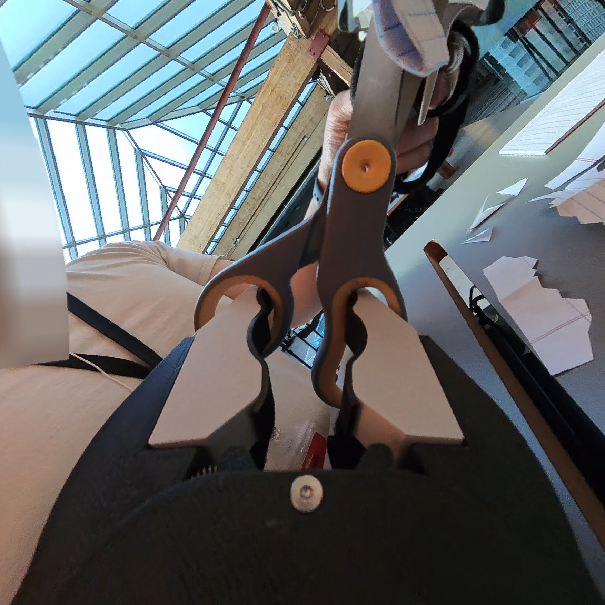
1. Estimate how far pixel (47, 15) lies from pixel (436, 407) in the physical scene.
589.5 centimeters.
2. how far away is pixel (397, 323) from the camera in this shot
9.8 centimeters.
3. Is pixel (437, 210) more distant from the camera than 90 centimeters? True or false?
False.
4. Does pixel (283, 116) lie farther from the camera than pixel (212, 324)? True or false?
True.
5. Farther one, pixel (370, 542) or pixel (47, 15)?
Pixel (47, 15).
